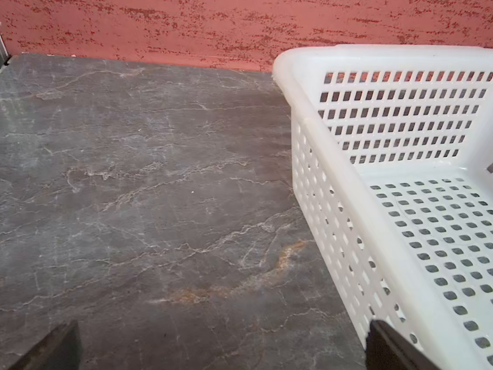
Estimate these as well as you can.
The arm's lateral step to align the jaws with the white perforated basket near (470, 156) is 244mm right.
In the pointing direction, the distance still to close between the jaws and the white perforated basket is 200mm.
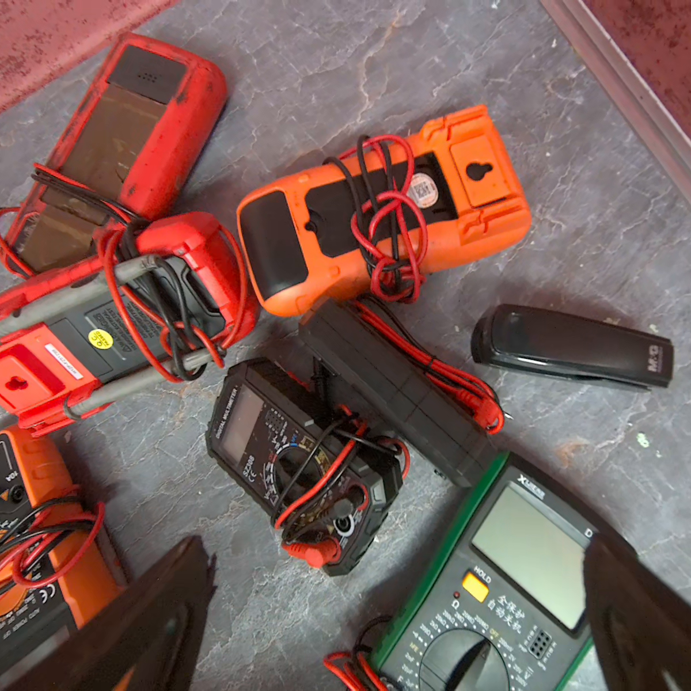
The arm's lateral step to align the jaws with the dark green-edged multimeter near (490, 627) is 50mm right.
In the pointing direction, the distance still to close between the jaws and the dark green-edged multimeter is 53mm.
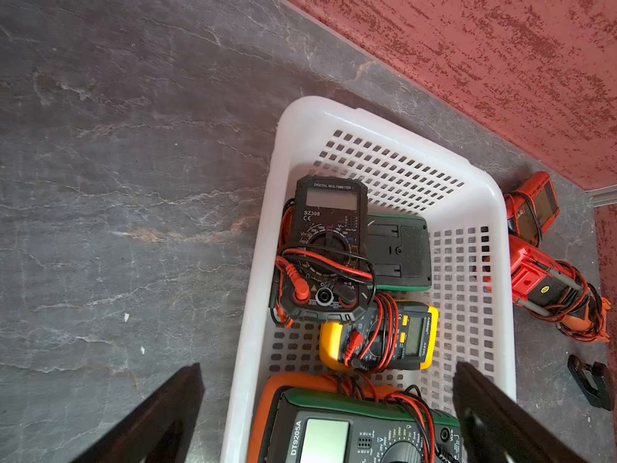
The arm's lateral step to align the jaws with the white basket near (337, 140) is 10mm right.
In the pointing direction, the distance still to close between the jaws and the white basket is 176mm.
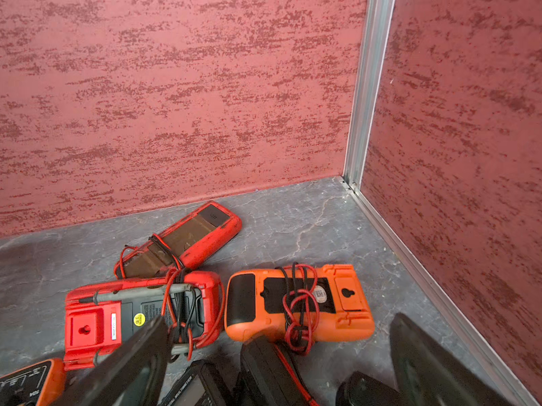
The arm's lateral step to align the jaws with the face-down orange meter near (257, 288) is 23mm left.
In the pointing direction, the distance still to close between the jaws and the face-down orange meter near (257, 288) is 135mm.
